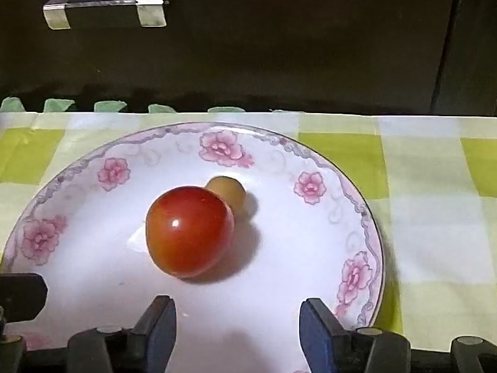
<question>To push the metal handle off the farther of the photo's left and right edges, which side of it do I poke, left or right? Return JSON.</question>
<answer>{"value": "left"}</answer>
<question>As a diptych made by cutting this image in two, which panel omits the metal handle, right or left? Return JSON.</question>
<answer>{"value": "right"}</answer>
<question>If x were measured rightward from the left edge, which of the green-checked cloth located at x=493, y=235 and the image centre would have the higher x, the object or the centre? Return JSON.</question>
<answer>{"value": "the object"}</answer>
